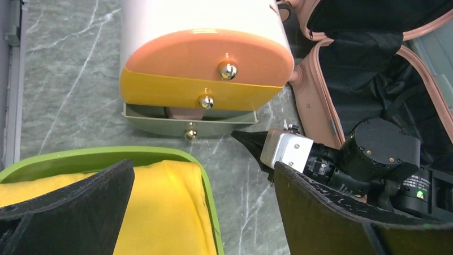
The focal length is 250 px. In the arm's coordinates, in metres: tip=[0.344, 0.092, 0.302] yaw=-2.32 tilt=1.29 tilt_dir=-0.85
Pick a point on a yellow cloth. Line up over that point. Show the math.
Yellow cloth: pixel (165, 242)
Where the gripper would land: (156, 204)
Offset right in the picture ≈ 0.016 m
Offset up in the picture ≈ -0.047 m
Picture right, in the arm's axes = (cos(yaw), sin(yaw)) = (cos(-2.32), sin(-2.32)) = (-0.681, -0.732)
Picture up, in the arm's axes = (-sin(yaw), cos(yaw)) = (0.732, -0.681)
Move = offset right × picture right + offset up × picture up = 0.016 × (-0.681, -0.732) + (-0.047) × (0.732, -0.681) = (-0.045, 0.020) m
Target = tip + move = (0.344, 0.092) + (-0.045, 0.020) = (0.299, 0.112) m
Length of the move = √((-0.045)² + 0.020²) = 0.049 m
Lined up already (within 0.02 m)? 0.049 ≥ 0.02, so no
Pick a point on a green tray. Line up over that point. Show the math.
Green tray: pixel (80, 161)
Where the gripper would land: (156, 204)
Offset right in the picture ≈ -0.105 m
Offset up in the picture ≈ 0.051 m
Picture right, in the arm's axes = (cos(yaw), sin(yaw)) = (cos(-2.32), sin(-2.32)) = (-0.681, -0.732)
Picture up, in the arm's axes = (-sin(yaw), cos(yaw)) = (0.732, -0.681)
Move = offset right × picture right + offset up × picture up = -0.105 × (-0.681, -0.732) + 0.051 × (0.732, -0.681) = (0.109, 0.042) m
Target = tip + move = (0.344, 0.092) + (0.109, 0.042) = (0.453, 0.134) m
Length of the move = √(0.109² + 0.042²) = 0.117 m
Lined up already (within 0.02 m)? 0.117 ≥ 0.02, so no
